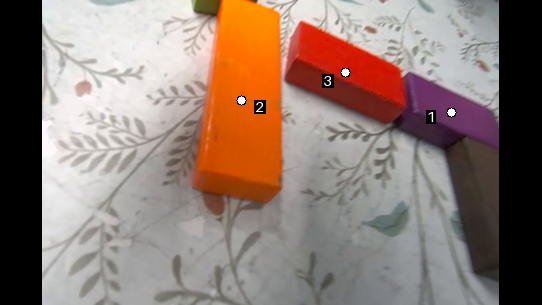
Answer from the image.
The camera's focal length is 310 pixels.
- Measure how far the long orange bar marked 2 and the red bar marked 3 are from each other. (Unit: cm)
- 6.2 cm
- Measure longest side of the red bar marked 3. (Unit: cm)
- 6.4 cm
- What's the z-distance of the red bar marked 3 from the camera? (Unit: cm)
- 15.1 cm
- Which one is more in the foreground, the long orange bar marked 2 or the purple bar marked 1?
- the long orange bar
